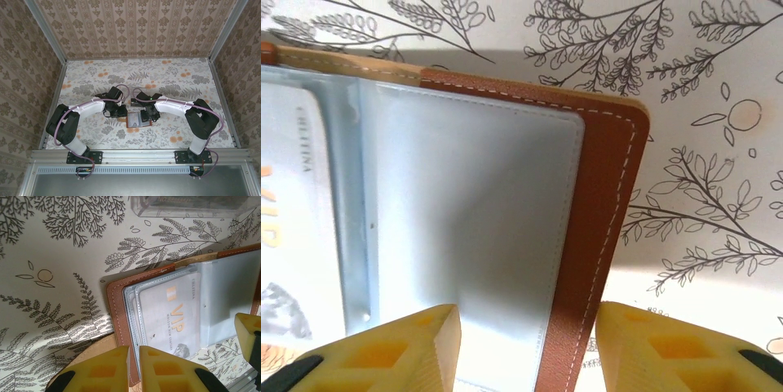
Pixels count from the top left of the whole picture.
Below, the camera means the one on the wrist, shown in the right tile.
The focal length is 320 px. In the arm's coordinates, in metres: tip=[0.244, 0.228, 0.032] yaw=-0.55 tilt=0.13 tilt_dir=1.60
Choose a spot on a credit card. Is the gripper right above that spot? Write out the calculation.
Credit card: at (286, 246)
Going straight down, the gripper lands at: (528, 317)
Gap right in the picture ≈ -0.076 m
Gap up in the picture ≈ 0.019 m
Picture right, in the arm's axes = (cos(yaw), sin(yaw)) = (cos(-0.55), sin(-0.55)) = (0.853, -0.523)
Picture up, in the arm's axes = (-sin(yaw), cos(yaw)) = (0.523, 0.853)
Move = gap right · picture right + gap up · picture up = -0.076 · (0.853, -0.523) + 0.019 · (0.523, 0.853) = (-0.055, 0.056) m
Goal = tip + move = (0.244, 0.228) + (-0.055, 0.056) = (0.189, 0.284) m
Length of the move = √((-0.055)² + 0.056²) = 0.078 m
Lined up (within 0.02 m)? 0.078 ≥ 0.02, so no
